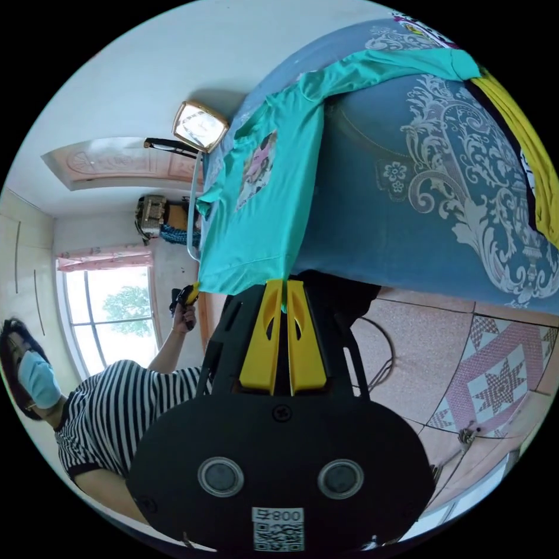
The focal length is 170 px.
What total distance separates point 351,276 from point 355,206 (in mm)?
145

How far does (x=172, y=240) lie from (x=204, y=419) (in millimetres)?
3606

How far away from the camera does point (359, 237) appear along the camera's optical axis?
286mm

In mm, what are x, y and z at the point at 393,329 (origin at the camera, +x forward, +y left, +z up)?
(711, -587, -253)

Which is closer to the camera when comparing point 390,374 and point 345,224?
point 345,224

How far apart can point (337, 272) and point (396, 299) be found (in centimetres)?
58.0

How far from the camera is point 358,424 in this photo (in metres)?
0.038

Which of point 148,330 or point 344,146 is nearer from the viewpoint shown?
point 344,146

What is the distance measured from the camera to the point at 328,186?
0.328 meters

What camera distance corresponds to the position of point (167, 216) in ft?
7.516

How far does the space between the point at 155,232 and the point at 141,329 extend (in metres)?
2.322

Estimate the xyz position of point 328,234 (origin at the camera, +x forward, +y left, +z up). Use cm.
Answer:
(33.9, -10.4, 9.7)

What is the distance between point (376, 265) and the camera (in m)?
0.269

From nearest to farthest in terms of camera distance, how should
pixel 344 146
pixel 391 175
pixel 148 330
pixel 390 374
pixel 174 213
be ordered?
pixel 391 175 < pixel 344 146 < pixel 390 374 < pixel 174 213 < pixel 148 330

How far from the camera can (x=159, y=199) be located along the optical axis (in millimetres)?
2045

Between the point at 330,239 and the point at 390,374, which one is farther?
the point at 390,374

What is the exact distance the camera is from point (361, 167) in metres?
0.265

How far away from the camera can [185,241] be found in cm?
296.7

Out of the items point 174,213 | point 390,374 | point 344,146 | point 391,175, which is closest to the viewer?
point 391,175

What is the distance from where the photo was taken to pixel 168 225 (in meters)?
2.320

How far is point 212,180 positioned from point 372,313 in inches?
53.13

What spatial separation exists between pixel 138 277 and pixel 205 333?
2.057 meters

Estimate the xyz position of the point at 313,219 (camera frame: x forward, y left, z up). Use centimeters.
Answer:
(36.1, -7.8, 13.7)
